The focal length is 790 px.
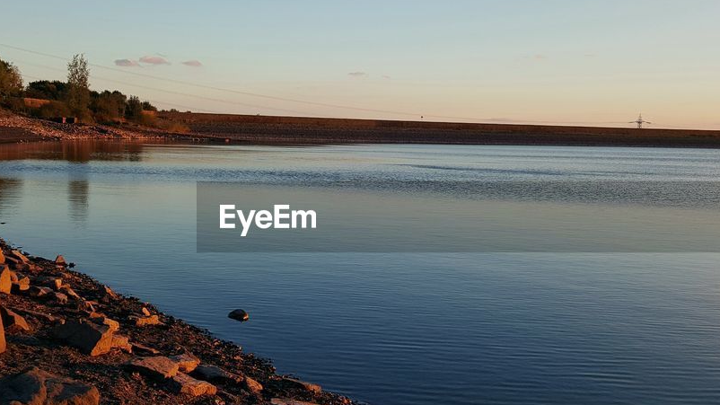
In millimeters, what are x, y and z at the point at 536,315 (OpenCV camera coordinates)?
(2833, 1818, 12626)

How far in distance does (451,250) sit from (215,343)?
985cm

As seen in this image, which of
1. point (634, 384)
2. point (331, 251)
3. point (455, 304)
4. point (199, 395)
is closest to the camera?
point (199, 395)

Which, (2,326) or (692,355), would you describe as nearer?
(2,326)

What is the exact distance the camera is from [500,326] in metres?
11.8

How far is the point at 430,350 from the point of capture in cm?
1043

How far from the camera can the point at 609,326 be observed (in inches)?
474

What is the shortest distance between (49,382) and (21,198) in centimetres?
2345

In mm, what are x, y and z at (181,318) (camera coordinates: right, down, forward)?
(-2671, 1738, 11846)

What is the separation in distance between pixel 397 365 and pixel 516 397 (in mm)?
1670

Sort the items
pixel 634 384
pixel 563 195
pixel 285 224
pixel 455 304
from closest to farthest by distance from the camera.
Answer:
1. pixel 634 384
2. pixel 455 304
3. pixel 285 224
4. pixel 563 195

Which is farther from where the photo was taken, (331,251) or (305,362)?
(331,251)

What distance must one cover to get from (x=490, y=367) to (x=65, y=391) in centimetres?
553

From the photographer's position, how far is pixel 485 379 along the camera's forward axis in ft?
30.5

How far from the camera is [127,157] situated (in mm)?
57952

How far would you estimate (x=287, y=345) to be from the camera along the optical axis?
10.6 metres

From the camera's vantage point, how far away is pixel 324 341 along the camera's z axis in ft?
35.3

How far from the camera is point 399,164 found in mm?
62468

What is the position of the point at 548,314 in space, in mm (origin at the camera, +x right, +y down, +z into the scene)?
(3043, 1817, 12717)

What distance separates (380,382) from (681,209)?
26.1 meters

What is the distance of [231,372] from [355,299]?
190 inches

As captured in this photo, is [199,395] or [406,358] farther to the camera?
[406,358]

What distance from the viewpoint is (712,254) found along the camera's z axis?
19910 millimetres
